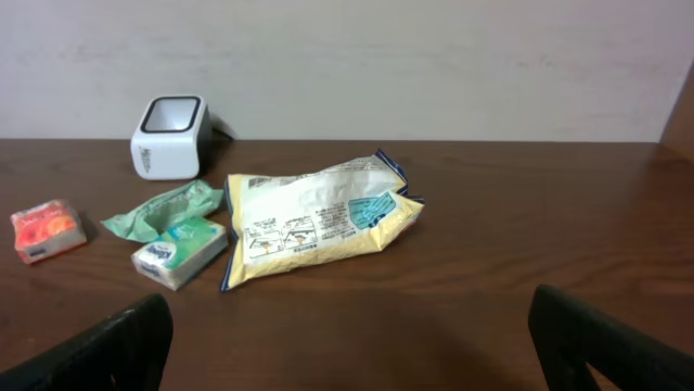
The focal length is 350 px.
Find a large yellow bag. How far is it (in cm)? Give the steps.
Pixel: (315, 222)
Edges: (233, 231), (404, 187)
Apparent size = sqrt((404 - 233)^2 + (231 - 187)^2) = 177 px
Actual size ≈ 17.5 cm
Depth = focal length * actual size / apparent size = 350 * 17.5 / 177 = 34.6 cm
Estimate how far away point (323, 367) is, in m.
0.252
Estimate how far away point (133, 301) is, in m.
0.305
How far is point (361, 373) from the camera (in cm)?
24.9
